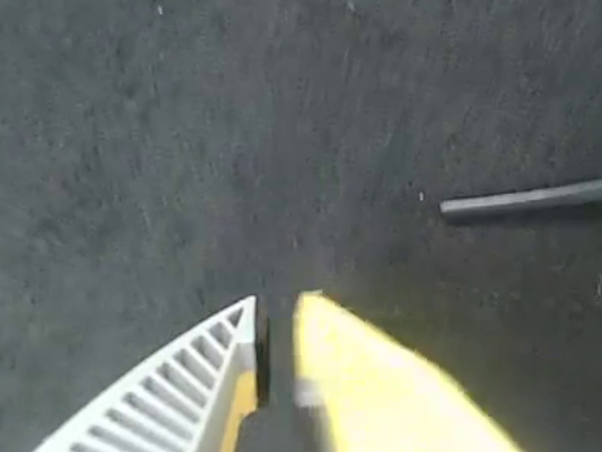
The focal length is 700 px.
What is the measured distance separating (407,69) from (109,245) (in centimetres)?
8.2

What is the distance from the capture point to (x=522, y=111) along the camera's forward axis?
162 millimetres

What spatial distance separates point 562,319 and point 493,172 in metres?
0.037

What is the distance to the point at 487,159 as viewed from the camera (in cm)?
16.3

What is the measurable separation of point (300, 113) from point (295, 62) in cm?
1.2

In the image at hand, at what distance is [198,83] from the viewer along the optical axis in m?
0.165

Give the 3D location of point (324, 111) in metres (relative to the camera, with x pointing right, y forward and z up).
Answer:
(0.006, 0.164, 0.027)

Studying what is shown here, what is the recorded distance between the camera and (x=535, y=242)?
0.163 meters

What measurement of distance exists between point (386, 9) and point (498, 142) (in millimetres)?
40

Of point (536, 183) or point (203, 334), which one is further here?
point (536, 183)

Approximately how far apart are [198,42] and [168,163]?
30mm

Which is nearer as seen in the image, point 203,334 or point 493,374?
point 203,334

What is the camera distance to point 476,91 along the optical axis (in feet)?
0.533

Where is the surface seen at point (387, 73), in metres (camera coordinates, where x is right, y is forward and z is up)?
(0.020, 0.163, 0.036)

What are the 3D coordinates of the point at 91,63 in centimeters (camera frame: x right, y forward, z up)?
(-5.0, 16.6, 3.9)

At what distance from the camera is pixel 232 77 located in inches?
6.48

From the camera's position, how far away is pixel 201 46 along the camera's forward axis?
165mm

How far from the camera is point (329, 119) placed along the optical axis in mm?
164

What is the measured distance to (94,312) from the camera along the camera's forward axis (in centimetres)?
16.8

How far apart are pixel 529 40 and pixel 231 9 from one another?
70 mm

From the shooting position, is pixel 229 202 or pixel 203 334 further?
pixel 229 202
